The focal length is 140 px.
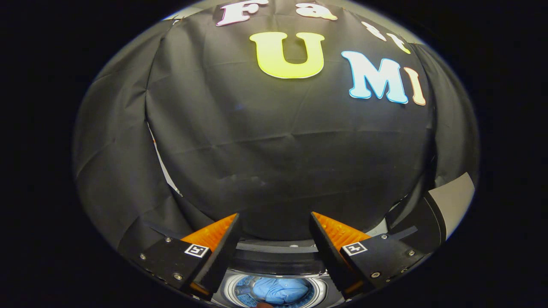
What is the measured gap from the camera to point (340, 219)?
814 millimetres

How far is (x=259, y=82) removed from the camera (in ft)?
1.55

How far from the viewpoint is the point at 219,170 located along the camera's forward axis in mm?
582

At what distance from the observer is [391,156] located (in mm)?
596

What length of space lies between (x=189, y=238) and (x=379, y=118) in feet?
2.56

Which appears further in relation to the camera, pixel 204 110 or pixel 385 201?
pixel 385 201

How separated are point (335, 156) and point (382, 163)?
0.31 metres

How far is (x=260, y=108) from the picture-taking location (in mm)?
517

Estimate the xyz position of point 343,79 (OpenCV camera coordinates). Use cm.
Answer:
(28.7, -40.2, 46.6)

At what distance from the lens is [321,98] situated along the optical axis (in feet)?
1.68

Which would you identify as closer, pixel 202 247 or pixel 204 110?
pixel 202 247

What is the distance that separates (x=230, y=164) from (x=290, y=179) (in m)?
0.29

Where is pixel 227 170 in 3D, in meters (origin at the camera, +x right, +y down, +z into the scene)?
(-0.220, 0.052, 0.594)

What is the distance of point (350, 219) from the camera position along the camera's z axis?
819mm

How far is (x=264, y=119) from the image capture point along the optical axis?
0.54 metres

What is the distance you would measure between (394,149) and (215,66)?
3.197 ft

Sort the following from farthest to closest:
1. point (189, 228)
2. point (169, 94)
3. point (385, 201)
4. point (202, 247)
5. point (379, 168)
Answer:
point (385, 201) > point (379, 168) > point (189, 228) > point (169, 94) > point (202, 247)
